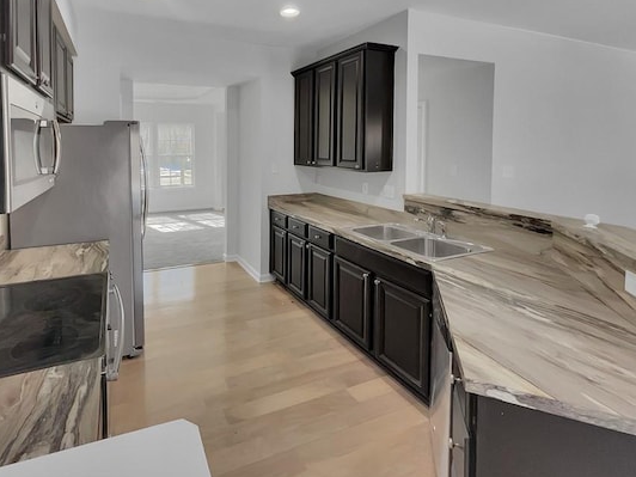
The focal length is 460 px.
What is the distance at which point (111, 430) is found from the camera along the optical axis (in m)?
2.40

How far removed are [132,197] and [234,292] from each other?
1923mm

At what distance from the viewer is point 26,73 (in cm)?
130

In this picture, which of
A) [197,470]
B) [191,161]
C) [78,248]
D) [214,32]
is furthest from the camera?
[191,161]

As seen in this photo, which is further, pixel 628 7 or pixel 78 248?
pixel 628 7

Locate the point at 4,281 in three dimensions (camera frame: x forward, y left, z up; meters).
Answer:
(2.13, 1.47, -0.20)

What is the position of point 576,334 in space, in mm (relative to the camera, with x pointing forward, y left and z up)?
(1616, -903, -333)

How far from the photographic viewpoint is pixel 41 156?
1427 millimetres

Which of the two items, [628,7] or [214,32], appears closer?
[628,7]

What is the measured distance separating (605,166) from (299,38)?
354 cm

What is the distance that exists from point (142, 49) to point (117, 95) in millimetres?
495

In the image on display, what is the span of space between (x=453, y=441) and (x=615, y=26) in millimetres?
4186

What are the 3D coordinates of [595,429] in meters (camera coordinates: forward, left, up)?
(1.26, -0.75, -0.52)

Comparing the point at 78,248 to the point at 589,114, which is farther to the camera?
the point at 589,114

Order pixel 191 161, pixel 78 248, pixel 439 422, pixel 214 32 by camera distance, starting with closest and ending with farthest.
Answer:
pixel 439 422
pixel 78 248
pixel 214 32
pixel 191 161

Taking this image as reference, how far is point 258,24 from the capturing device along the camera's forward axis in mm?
4168

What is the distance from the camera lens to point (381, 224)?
155 inches

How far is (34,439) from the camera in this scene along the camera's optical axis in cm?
94

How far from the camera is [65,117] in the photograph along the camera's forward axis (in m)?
3.18

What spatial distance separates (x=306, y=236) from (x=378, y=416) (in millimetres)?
1980

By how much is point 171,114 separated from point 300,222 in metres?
7.62

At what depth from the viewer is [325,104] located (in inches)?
174

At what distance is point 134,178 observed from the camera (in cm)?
323
